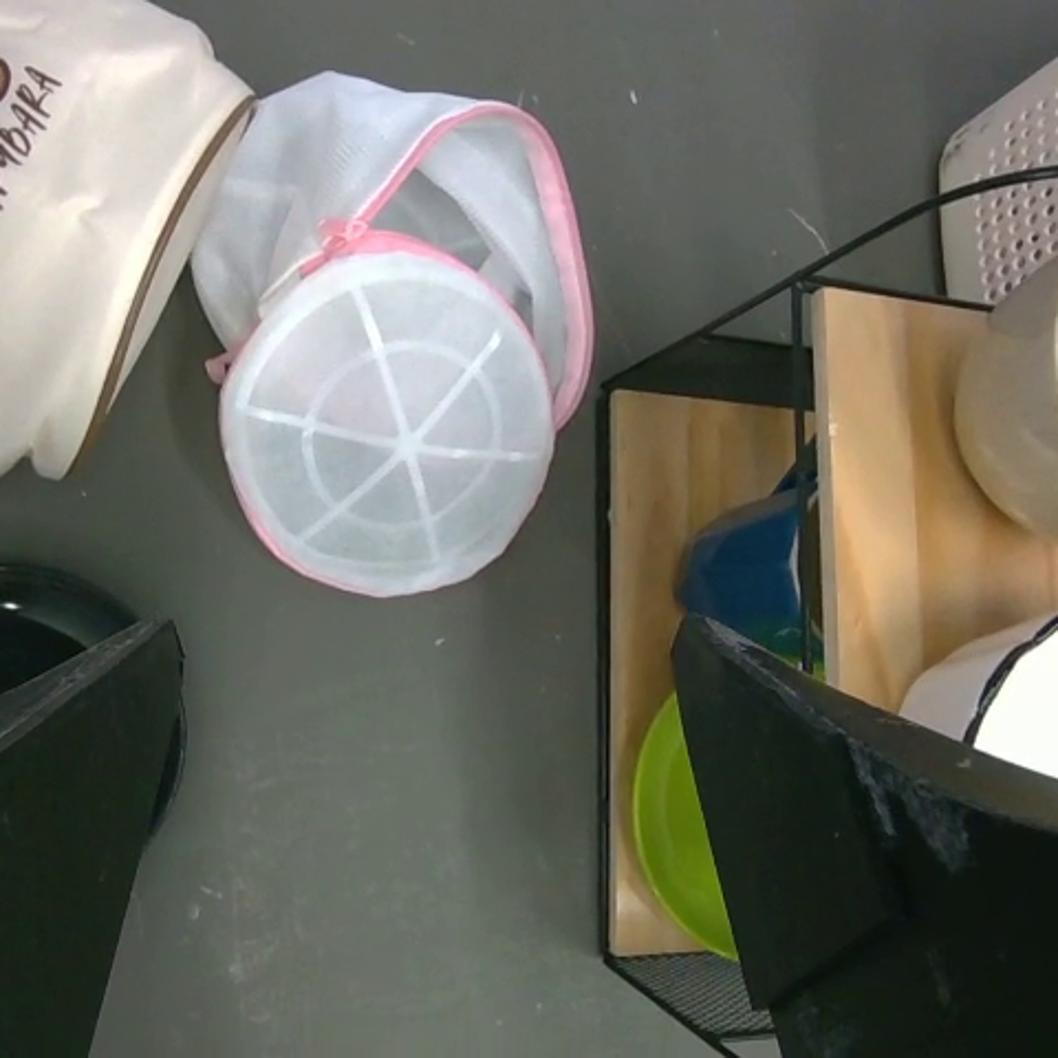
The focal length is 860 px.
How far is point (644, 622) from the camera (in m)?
0.445
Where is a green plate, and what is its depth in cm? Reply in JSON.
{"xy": [673, 838], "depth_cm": 42.1}
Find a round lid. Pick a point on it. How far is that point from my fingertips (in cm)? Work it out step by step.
Where the fingertips would meet: pixel (422, 641), depth: about 14.9 cm
Round lid: pixel (389, 397), depth: about 36.8 cm
Forward = object depth - fingertip depth = 36.8 - 14.9 = 21.9 cm
Right of the fingertips: about -1.3 cm
Down from the fingertips: about -7.6 cm
Total distance = sqrt(forward^2 + right^2 + down^2) = sqrt(21.9^2 + (-1.3)^2 + (-7.6)^2) = 23.2 cm
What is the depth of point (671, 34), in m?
0.511
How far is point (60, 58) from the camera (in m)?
0.271
